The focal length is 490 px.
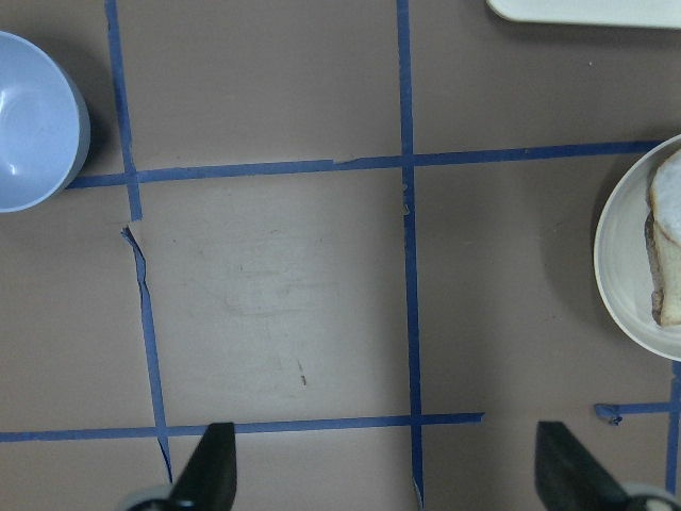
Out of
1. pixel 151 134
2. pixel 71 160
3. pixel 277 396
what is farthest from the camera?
pixel 277 396

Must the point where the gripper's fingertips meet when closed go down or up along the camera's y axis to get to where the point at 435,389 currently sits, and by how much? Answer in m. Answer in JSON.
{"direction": "down", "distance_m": 0.064}

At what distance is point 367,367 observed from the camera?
1.492 ft

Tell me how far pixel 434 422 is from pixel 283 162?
0.276 meters

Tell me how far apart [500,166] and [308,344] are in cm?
23.2

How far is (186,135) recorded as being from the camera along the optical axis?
1.388 ft

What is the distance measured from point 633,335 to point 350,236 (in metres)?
0.255

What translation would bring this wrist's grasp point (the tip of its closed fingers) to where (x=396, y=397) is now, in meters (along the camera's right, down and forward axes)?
(0.037, 0.073, 0.299)

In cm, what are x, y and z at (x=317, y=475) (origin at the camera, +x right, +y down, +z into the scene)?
(-2.5, 20.8, 47.2)

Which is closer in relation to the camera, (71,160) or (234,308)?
(71,160)

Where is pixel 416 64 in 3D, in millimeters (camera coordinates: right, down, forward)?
(61, -161, 411)

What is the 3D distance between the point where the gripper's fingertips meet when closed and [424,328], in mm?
294

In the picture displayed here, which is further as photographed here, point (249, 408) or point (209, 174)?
point (249, 408)

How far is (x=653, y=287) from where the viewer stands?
43.0 cm

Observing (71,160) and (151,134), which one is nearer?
(71,160)

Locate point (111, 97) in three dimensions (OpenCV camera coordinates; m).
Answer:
(-0.197, -0.136, 0.418)

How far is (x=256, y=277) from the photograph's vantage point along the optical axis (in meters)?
0.442

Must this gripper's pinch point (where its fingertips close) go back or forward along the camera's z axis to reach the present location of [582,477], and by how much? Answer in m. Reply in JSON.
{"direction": "back", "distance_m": 0.044}

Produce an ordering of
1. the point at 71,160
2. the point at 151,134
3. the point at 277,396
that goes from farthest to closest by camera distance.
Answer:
the point at 277,396, the point at 151,134, the point at 71,160

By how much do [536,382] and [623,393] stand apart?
81mm

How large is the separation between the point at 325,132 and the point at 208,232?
0.443 ft

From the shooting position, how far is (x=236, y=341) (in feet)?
1.483

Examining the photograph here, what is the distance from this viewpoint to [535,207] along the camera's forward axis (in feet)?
1.409

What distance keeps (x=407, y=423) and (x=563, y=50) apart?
35.3cm

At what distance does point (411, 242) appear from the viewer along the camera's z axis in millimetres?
436

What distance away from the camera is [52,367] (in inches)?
18.04

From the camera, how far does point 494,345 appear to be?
450mm
